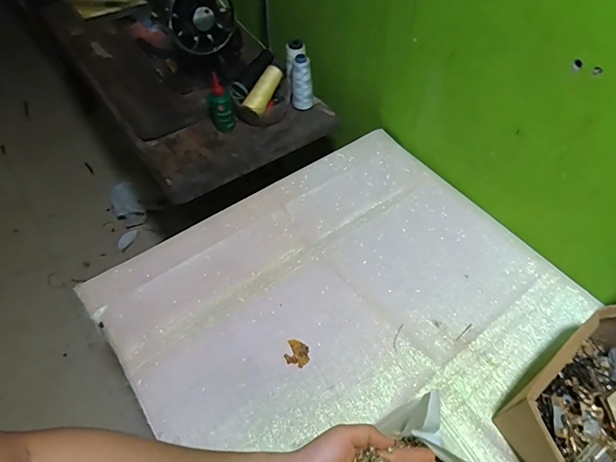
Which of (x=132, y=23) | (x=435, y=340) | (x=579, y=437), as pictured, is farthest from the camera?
(x=132, y=23)

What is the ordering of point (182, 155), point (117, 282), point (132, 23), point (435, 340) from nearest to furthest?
point (435, 340)
point (117, 282)
point (182, 155)
point (132, 23)

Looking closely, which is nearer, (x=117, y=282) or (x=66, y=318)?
(x=117, y=282)

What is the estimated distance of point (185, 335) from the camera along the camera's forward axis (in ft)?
1.934

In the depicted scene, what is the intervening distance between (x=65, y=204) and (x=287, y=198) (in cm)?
129.0

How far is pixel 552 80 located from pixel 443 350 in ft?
1.255

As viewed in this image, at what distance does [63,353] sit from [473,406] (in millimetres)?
1260

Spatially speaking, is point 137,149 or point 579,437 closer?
point 579,437

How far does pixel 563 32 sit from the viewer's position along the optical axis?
0.448 m

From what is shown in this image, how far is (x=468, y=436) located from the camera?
486 millimetres

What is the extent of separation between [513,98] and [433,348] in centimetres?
37.3

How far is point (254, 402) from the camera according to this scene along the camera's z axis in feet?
1.728

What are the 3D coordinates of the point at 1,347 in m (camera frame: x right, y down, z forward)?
(-0.959, 0.366, 1.338)

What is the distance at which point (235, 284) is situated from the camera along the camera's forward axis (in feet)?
2.076

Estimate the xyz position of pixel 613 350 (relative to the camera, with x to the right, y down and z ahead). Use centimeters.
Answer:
(40.7, 16.0, 50.6)

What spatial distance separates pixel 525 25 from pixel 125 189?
1426 mm

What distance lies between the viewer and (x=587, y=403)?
17.53 inches

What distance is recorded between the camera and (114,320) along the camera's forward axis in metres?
0.604

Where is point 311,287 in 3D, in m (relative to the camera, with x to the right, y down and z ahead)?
(0.007, 0.088, 0.622)

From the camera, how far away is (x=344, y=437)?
1.161ft

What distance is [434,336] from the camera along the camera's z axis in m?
0.564

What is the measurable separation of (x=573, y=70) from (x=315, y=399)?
0.518 meters
